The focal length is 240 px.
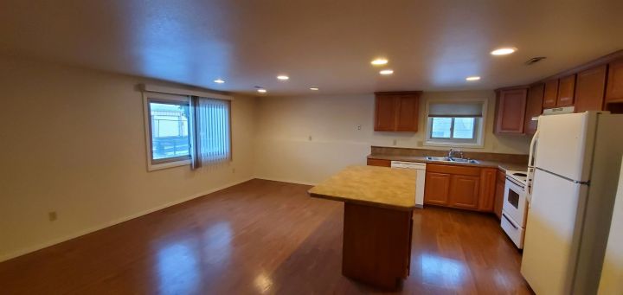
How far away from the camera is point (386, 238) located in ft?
7.02

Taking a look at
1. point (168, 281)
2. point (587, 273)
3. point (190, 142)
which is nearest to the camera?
point (587, 273)

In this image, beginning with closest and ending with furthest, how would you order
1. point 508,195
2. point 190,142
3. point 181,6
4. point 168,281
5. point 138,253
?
point 181,6
point 168,281
point 138,253
point 508,195
point 190,142

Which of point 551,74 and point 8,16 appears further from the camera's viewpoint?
point 551,74

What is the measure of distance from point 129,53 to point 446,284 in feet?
11.8

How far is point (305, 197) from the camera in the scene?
4695 millimetres

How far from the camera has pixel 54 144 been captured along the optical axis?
2795mm

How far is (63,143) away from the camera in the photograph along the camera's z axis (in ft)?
9.41

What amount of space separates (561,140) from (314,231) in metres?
2.63

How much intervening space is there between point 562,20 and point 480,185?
3092mm

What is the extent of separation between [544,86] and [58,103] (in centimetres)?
600

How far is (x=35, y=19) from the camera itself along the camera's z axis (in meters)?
1.49

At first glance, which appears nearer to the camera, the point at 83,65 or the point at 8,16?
the point at 8,16

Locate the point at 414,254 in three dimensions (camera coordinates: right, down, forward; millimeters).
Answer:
(1176, 1221, 2770)

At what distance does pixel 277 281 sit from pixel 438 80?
3182 millimetres

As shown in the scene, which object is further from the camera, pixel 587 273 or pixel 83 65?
pixel 83 65

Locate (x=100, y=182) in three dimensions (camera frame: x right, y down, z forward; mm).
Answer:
(-2798, 471, 3232)

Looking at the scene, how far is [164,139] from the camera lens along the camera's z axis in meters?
4.04

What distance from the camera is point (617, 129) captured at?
1.62m

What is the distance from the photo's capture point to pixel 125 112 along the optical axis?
11.2 ft

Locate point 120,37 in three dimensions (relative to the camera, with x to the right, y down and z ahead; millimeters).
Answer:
(-1405, -809, 1793)

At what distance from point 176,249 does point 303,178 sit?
333 cm

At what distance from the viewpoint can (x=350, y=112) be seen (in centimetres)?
519
